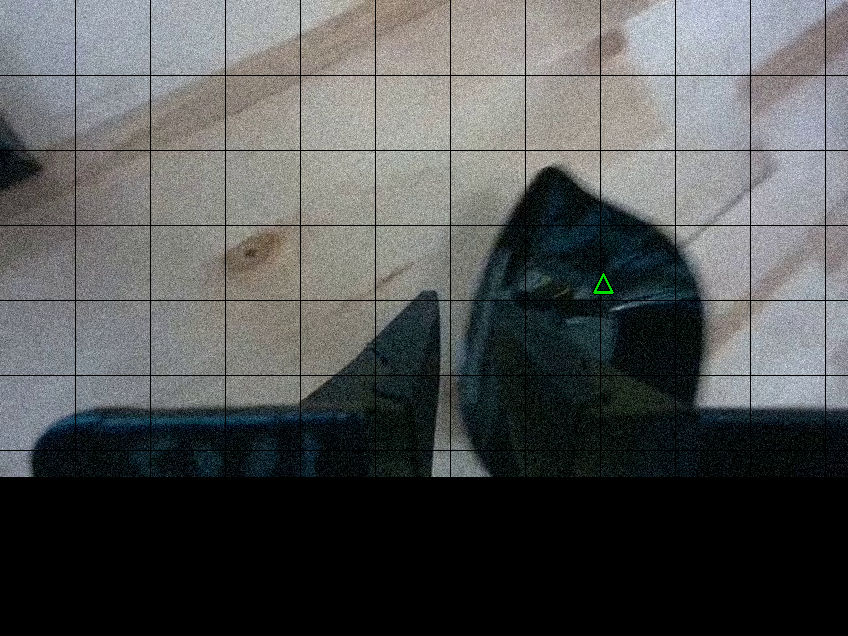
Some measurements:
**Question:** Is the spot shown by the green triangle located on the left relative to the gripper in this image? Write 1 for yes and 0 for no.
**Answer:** 0

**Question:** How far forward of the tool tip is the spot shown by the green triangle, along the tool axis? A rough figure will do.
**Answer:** 20 mm

